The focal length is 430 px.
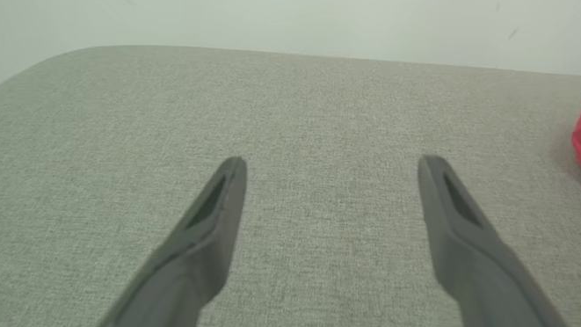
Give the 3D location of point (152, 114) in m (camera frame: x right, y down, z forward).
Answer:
(-0.112, -0.040, 0.356)

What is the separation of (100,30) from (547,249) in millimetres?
682

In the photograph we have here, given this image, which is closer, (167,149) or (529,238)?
(529,238)

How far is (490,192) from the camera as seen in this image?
26.7 centimetres

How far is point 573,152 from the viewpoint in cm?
30.3

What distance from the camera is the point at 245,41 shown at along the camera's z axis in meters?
0.66

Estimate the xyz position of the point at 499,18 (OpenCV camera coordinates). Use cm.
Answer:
(30.9, -21.4, 59.9)

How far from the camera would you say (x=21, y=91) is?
0.41m

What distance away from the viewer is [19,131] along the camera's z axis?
34.6cm

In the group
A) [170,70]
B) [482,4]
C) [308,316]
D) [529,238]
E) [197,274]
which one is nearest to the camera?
[197,274]

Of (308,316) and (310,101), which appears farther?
(310,101)

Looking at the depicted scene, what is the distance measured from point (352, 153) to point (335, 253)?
0.296ft

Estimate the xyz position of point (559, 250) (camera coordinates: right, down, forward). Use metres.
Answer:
(0.154, 0.050, 0.230)

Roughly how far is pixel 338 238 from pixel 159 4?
1.784 feet

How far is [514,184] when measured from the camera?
27.3cm

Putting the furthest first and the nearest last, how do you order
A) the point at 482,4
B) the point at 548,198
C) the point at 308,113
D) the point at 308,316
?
the point at 482,4 → the point at 308,113 → the point at 548,198 → the point at 308,316

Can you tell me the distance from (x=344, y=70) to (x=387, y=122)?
121mm

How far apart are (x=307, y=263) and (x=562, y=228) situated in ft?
0.51

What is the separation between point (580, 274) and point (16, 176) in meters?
0.35

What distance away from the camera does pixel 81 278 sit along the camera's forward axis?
0.23 m

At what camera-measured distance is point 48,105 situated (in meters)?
0.38

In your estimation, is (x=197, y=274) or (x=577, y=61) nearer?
(x=197, y=274)

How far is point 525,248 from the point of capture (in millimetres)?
231
